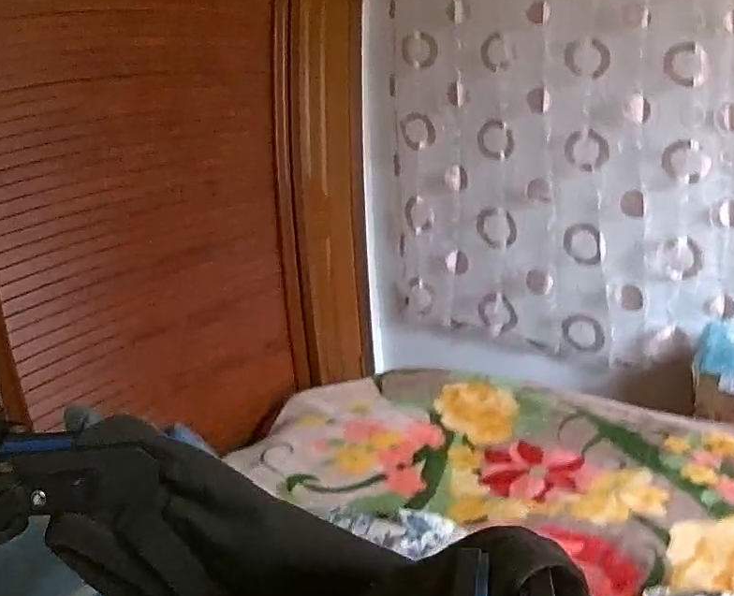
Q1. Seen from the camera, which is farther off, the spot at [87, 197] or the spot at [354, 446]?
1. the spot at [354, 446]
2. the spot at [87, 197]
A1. 1

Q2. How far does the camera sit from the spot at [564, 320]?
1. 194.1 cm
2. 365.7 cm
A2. 1

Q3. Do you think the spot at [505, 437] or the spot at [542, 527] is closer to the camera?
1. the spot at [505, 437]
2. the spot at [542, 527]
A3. 2

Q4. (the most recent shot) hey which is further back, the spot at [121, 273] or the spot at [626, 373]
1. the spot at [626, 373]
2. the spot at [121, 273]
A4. 1

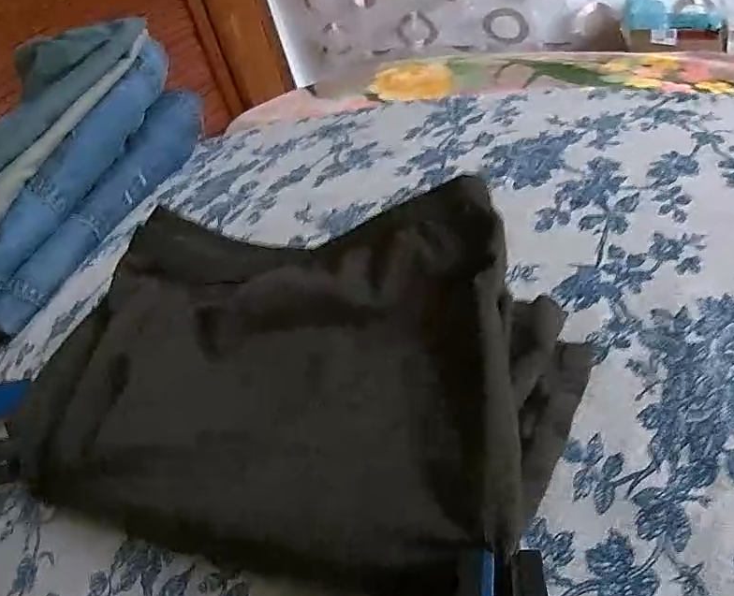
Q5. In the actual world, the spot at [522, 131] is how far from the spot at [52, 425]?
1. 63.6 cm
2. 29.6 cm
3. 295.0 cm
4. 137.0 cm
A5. 2

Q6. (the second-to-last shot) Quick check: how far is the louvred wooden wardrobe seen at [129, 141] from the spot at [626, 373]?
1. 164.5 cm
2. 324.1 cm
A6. 1

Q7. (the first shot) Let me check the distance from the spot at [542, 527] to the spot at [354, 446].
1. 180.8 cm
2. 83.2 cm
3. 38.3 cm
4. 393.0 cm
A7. 3

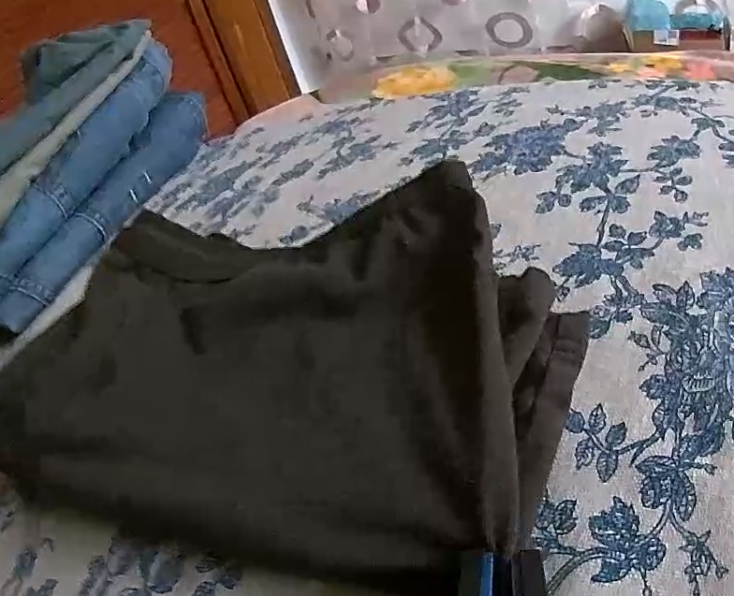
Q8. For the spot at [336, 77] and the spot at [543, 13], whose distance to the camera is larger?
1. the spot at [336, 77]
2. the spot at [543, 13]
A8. 1

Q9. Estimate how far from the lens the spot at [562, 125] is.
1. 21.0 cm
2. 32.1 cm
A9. 2

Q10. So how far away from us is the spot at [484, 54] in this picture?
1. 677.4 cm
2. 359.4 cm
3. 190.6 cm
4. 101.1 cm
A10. 3

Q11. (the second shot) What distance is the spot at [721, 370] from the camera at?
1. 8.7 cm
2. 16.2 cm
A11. 2

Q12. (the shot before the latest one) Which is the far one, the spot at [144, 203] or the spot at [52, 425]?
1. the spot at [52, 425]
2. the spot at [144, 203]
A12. 2

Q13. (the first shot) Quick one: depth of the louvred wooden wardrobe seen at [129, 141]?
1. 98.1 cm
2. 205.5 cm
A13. 1

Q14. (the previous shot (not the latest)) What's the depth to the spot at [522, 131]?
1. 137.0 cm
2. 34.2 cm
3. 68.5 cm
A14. 2

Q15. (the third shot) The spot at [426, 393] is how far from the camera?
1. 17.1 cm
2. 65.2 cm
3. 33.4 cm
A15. 1

